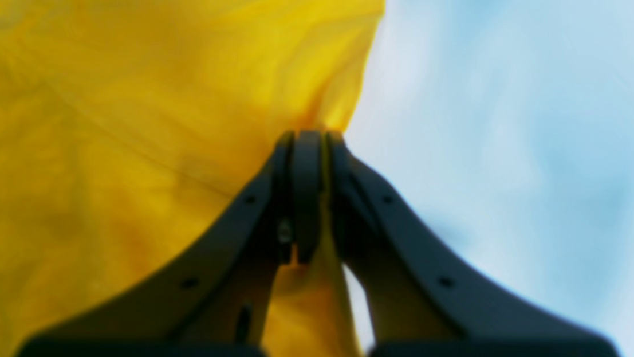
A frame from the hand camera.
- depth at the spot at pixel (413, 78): 5.4 in
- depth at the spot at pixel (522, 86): 5.2 in
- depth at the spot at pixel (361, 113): 5.4 in
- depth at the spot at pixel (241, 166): 5.2 in
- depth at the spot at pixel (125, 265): 5.2 in
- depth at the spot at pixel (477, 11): 5.3 in
